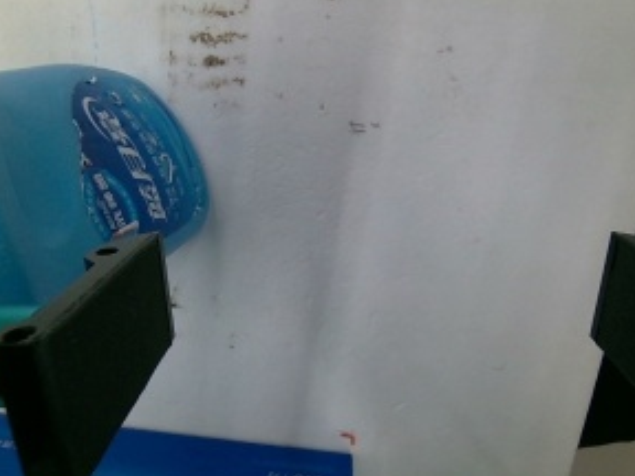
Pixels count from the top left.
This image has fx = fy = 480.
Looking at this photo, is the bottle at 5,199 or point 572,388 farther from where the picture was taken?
point 572,388
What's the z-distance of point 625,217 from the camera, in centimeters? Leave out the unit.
26
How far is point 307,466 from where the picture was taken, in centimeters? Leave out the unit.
28
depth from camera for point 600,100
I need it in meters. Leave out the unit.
0.24
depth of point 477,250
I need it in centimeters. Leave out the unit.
26
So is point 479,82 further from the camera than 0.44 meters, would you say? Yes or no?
No.
